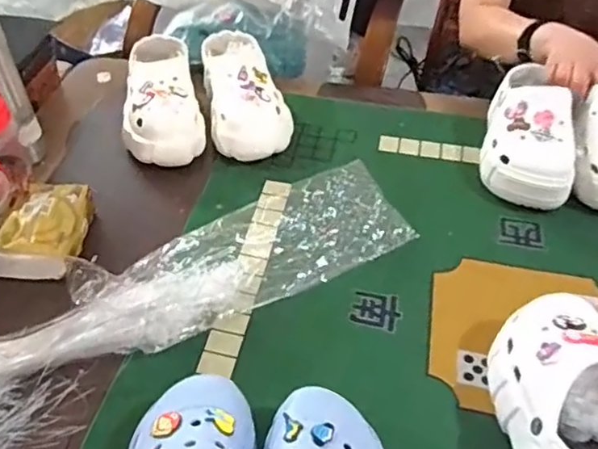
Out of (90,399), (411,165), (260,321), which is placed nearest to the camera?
(90,399)

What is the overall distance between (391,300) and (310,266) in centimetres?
10.3

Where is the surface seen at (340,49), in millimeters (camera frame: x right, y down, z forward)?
(88, -389, 1392)

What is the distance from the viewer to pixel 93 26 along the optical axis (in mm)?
1848

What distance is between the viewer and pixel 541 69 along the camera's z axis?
36.23 inches

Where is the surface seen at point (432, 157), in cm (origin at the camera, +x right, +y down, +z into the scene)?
(19.5, -9.9, 94.6)

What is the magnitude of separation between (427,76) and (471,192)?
0.530 meters

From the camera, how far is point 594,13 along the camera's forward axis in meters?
1.104

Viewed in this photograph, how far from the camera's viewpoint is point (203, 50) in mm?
1001

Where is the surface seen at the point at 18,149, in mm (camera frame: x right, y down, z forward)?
(-409, -110, 842)

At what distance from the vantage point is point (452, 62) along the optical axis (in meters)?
1.289

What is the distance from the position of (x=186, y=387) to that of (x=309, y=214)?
0.316 meters

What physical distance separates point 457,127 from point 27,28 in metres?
0.715

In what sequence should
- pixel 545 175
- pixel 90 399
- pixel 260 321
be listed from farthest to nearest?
1. pixel 545 175
2. pixel 260 321
3. pixel 90 399

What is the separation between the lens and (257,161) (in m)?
0.894

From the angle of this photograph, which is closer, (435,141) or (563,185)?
(563,185)

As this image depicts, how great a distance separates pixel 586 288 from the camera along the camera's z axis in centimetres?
76.4

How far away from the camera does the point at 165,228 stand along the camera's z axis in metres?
0.800

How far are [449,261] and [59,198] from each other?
0.496 m

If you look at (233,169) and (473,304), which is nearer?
(473,304)

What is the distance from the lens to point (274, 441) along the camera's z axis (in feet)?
1.672

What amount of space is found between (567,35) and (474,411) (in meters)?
0.585
